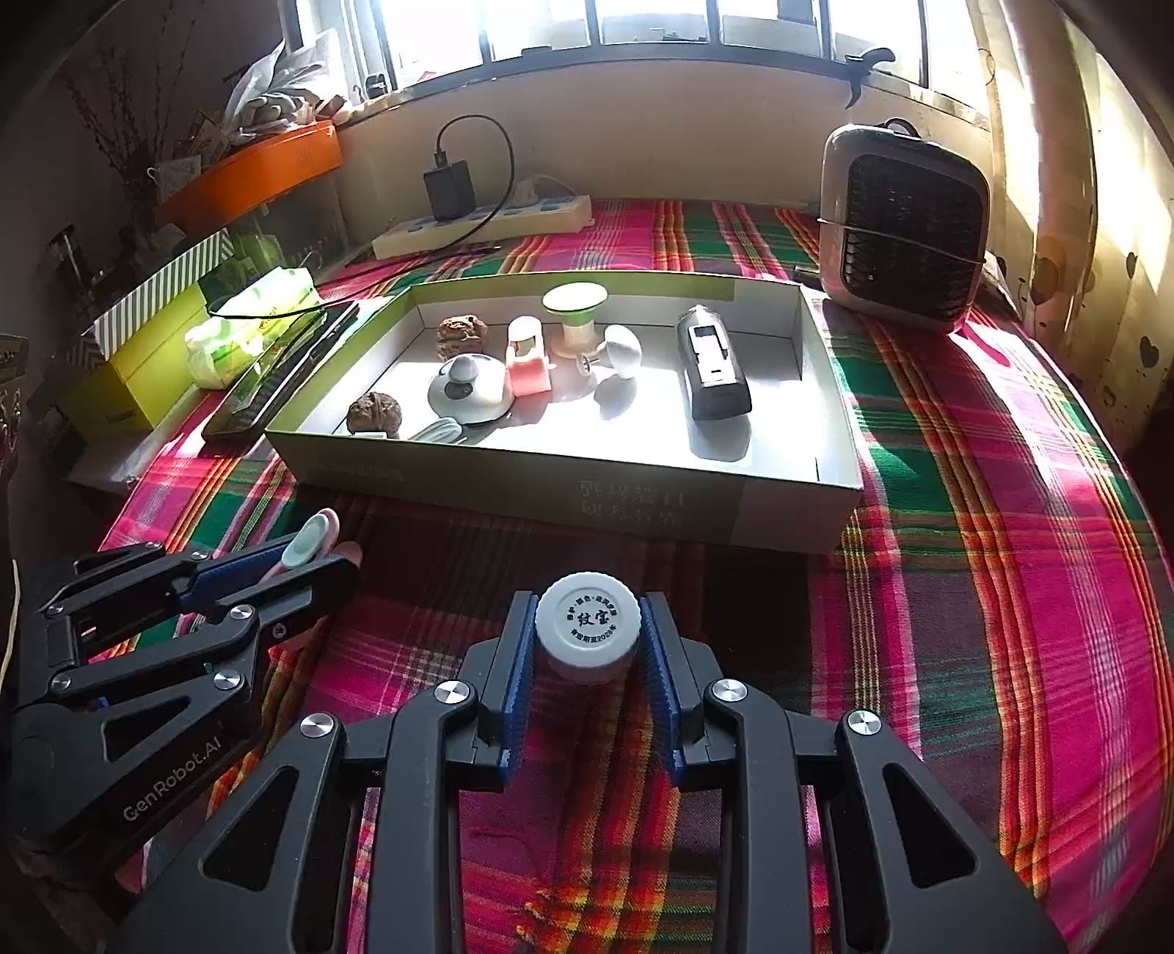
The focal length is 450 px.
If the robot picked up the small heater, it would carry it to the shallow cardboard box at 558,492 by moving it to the left in the frame.
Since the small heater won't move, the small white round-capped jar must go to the right in the image to meet it.
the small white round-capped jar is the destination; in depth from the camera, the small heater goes closer
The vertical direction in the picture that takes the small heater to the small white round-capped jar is down.
